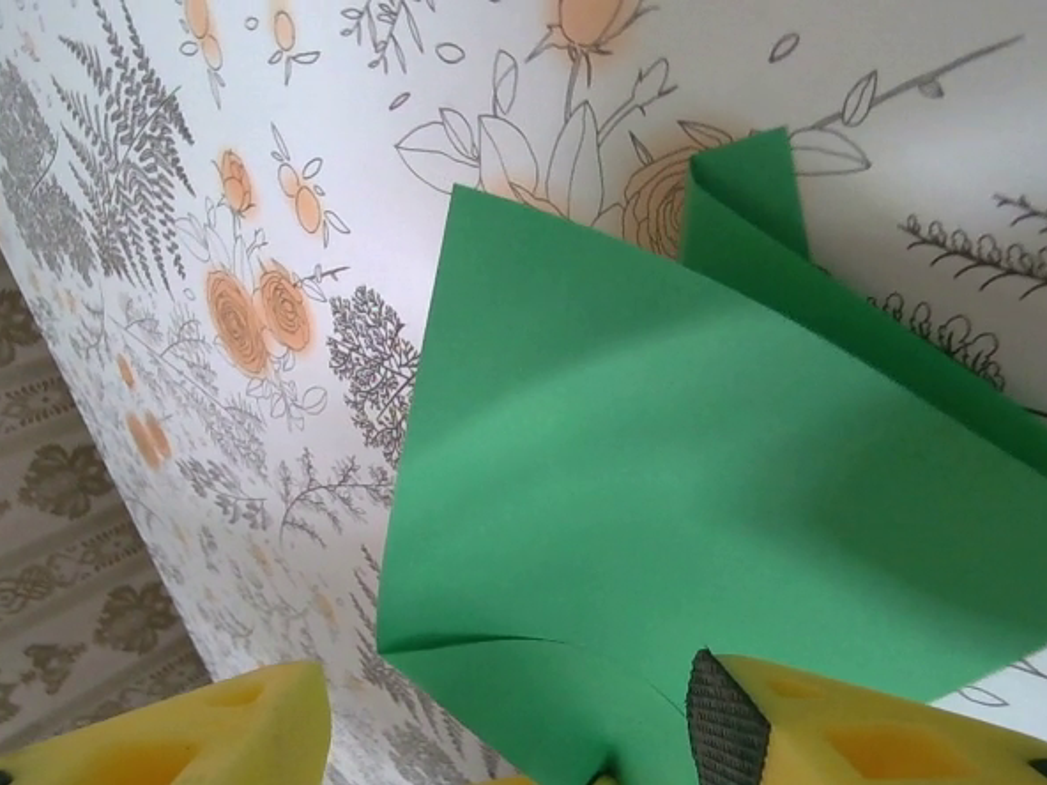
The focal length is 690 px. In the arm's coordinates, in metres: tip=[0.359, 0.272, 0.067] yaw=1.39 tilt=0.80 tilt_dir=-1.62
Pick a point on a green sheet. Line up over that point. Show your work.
Green sheet: at (840, 531)
Spot straight below the gripper: (725, 508)
Error right in the image ≈ 0.022 m
Error up in the image ≈ 0.012 m, after correcting for the viewing angle (in raw pixels, the point is below the landing spot)
Image right, in the arm's axes = (cos(yaw), sin(yaw)) = (cos(1.39), sin(1.39)) = (0.180, 0.984)
Image up, in the arm's axes = (-sin(yaw), cos(yaw)) = (-0.984, 0.180)
Move = error right × image right + error up × image up = 0.022 × (0.180, 0.984) + 0.012 × (-0.984, 0.180) = (-0.008, 0.024) m
New position = tip + move = (0.359, 0.272) + (-0.008, 0.024) = (0.351, 0.296) m
Length of the move = √((-0.008)² + 0.024²) = 0.025 m
Already lined up (within 0.02 m)? 0.025 ≥ 0.02, so no
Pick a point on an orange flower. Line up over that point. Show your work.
Orange flower: at (236, 319)
Spot straight below the gripper: (725, 508)
Error right in the image ≈ -0.190 m
Error up in the image ≈ -0.014 m, after correcting for the viewing angle (in raw pixels, the point is above the landing spot)
Image right, in the arm's axes = (cos(yaw), sin(yaw)) = (cos(1.39), sin(1.39)) = (0.180, 0.984)
Image up, in the arm's axes = (-sin(yaw), cos(yaw)) = (-0.984, 0.180)
Move = error right × image right + error up × image up = -0.190 × (0.180, 0.984) + (-0.014) × (-0.984, 0.180) = (-0.020, -0.189) m
New position = tip + move = (0.359, 0.272) + (-0.020, -0.189) = (0.339, 0.083) m
Length of the move = √((-0.020)² + (-0.189)²) = 0.190 m
Already lined up (within 0.02 m)? 0.190 ≥ 0.02, so no
